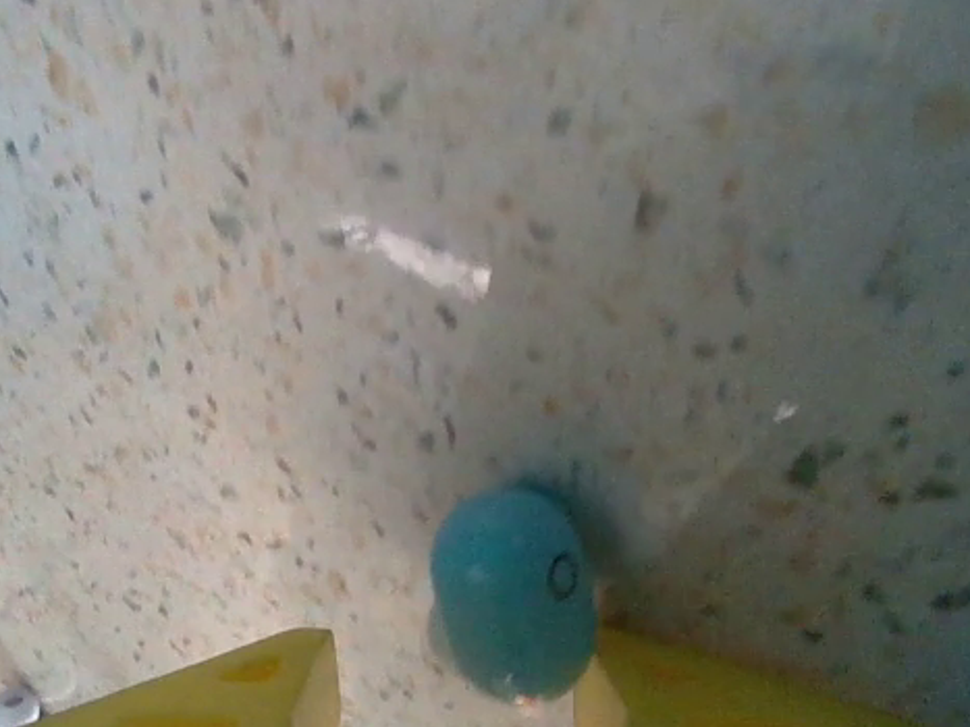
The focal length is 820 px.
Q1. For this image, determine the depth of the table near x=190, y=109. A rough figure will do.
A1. Maybe 8 centimeters.

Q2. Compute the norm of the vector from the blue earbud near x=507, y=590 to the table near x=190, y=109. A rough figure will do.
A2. approx 6 centimeters

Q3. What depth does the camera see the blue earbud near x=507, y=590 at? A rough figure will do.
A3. Depth: 8 centimeters.

